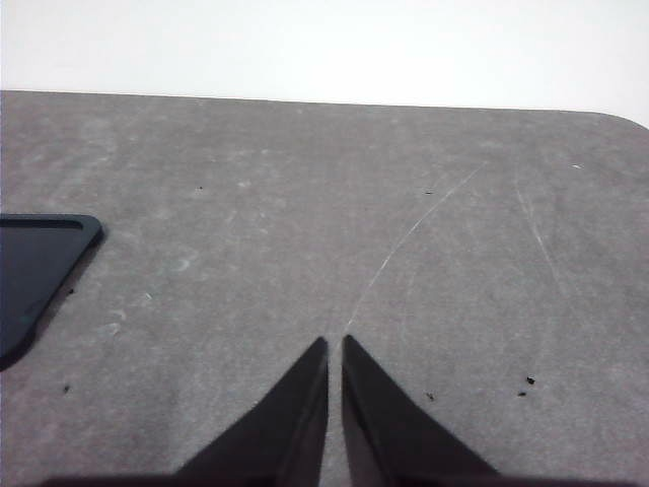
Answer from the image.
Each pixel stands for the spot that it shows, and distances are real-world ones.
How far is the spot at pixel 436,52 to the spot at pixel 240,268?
47.3 centimeters

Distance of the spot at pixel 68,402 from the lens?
23.9 centimeters

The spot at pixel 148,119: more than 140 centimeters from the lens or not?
no

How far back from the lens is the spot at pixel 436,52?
64.9 centimeters

